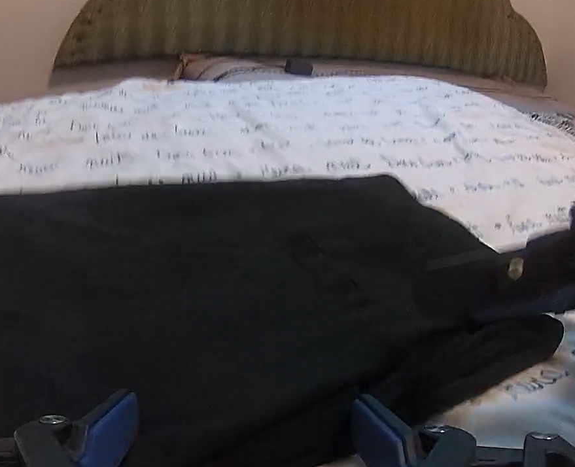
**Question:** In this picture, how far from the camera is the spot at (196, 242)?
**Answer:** approx. 0.239m

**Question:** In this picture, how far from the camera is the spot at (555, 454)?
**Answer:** approx. 0.081m

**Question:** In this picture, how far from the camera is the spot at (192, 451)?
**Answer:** approx. 0.133m

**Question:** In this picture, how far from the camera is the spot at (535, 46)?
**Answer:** approx. 2.077m

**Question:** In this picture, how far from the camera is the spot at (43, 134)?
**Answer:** approx. 0.483m

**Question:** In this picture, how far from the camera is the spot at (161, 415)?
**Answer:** approx. 0.145m

